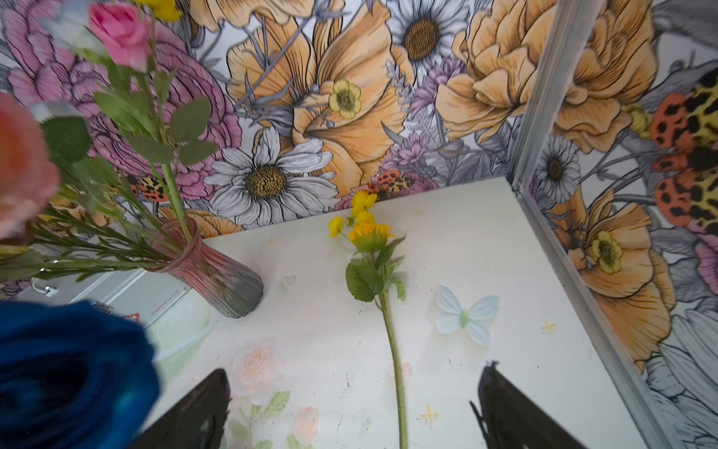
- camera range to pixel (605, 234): 39.7 centimetres
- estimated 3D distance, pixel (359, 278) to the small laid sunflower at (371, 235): 7.9 centimetres
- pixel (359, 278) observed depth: 46.6 centimetres
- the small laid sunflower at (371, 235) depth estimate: 48.3 centimetres
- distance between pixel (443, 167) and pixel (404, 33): 28.4 centimetres
